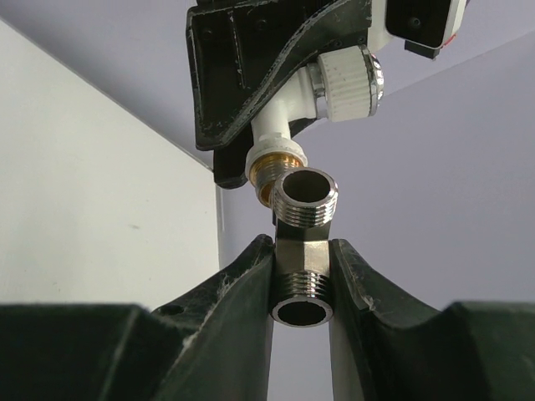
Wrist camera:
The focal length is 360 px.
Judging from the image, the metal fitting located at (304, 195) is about 55 millimetres long.
